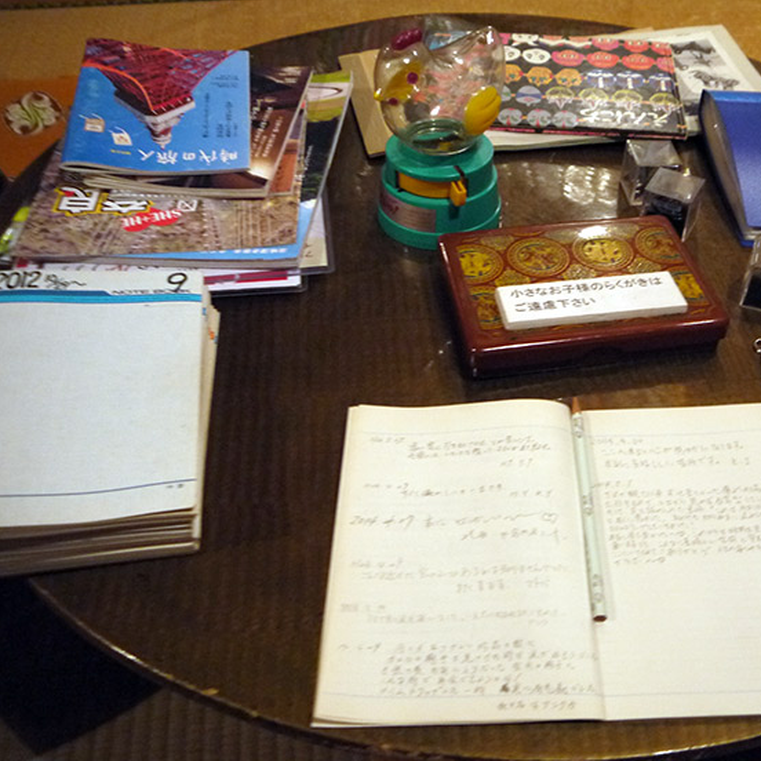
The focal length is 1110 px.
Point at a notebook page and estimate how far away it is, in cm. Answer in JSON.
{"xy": [458, 571], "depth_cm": 78.3}
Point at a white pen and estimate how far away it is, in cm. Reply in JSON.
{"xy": [587, 516], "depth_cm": 82.2}
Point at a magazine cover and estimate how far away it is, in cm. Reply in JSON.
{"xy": [146, 224], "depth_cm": 101.5}
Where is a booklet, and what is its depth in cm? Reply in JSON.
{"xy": [582, 570], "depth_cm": 78.9}
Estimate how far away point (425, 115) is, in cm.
106.7
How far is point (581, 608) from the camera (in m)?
0.768
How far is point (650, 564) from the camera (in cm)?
79.8
